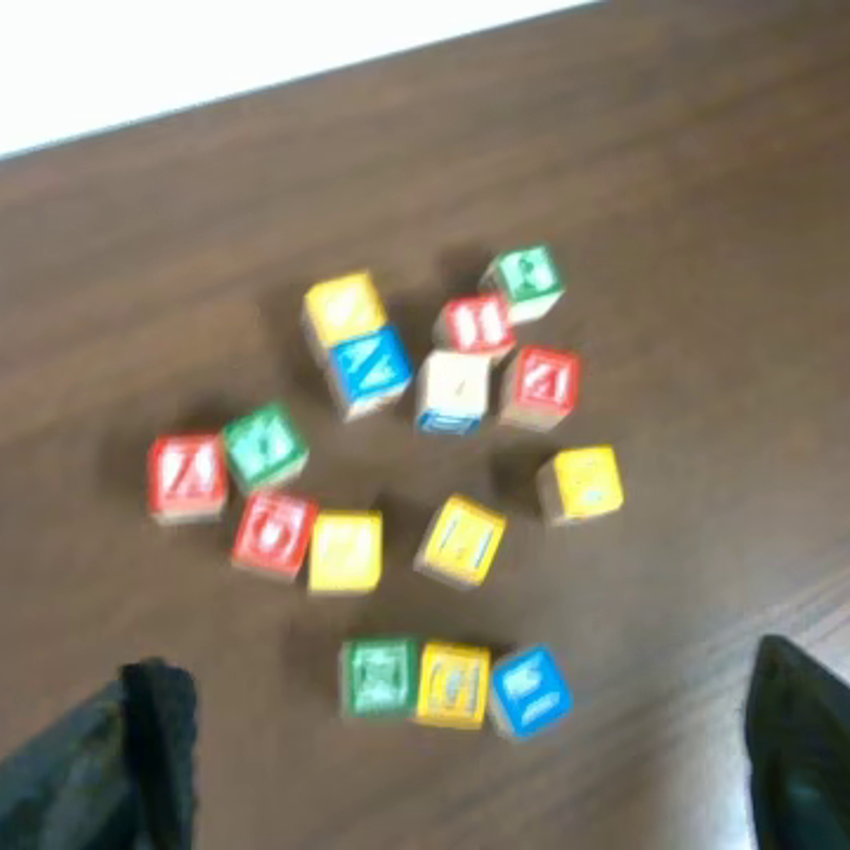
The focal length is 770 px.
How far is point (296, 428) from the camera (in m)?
0.39
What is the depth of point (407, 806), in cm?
35.1
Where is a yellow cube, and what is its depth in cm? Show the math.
Location: (454, 664)
Edges: (450, 725), (457, 645)
Size in the image = sqrt((457 - 450)^2 + (725 - 645)^2) = 80 px
Physical size ≈ 3.4 cm
Depth = focal length * physical size / size in the image = 770 * 3.4 / 80 = 32.7 cm
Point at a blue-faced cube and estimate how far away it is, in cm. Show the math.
Location: (527, 695)
Edges: (488, 712), (562, 675)
Size in the image = sqrt((562 - 488)^2 + (712 - 675)^2) = 83 px
Physical size ≈ 3.8 cm
Depth = focal length * physical size / size in the image = 770 * 3.8 / 83 = 35.3 cm
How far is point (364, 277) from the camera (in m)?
0.42
